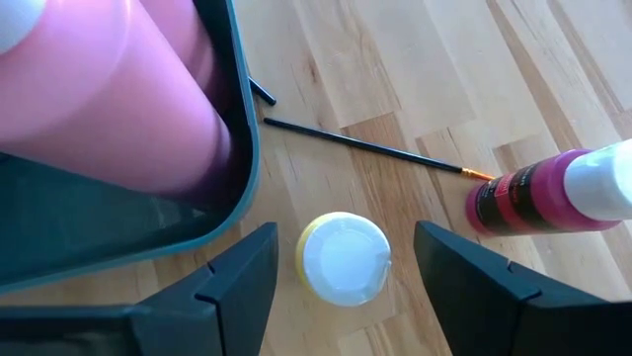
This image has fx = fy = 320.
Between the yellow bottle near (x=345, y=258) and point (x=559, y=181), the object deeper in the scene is point (x=559, y=181).
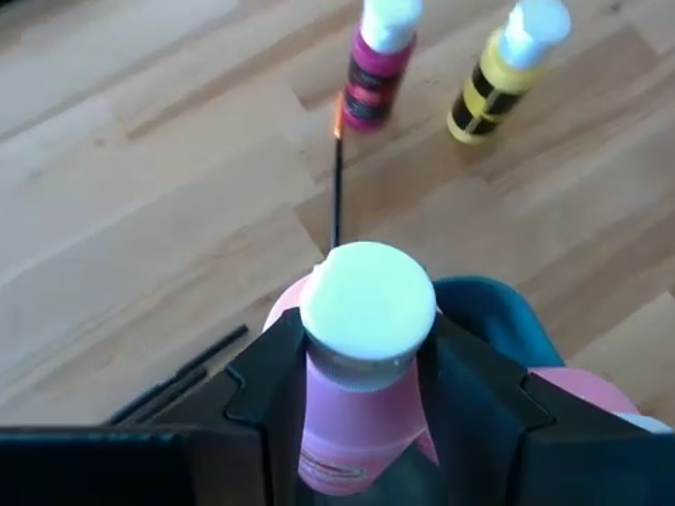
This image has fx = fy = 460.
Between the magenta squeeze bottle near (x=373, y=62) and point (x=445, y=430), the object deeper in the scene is the magenta squeeze bottle near (x=373, y=62).
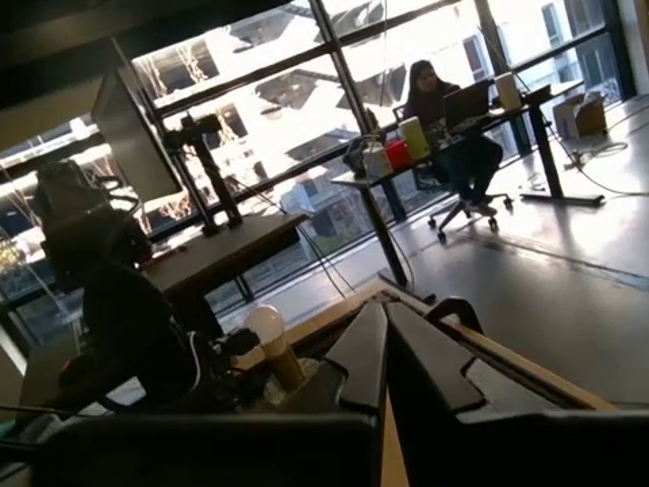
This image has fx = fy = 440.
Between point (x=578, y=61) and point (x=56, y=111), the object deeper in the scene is point (x=578, y=61).
